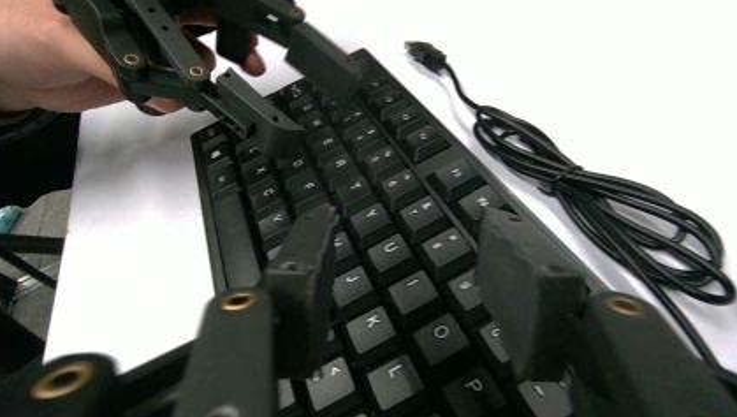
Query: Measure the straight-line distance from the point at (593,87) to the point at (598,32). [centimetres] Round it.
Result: 5 cm
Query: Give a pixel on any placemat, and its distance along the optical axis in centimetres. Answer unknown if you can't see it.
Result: unknown
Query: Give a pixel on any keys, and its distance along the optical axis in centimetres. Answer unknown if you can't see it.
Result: (301,108), 22 cm
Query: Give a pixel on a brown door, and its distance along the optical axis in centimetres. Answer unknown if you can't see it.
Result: unknown
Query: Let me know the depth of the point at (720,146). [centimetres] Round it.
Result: 16 cm
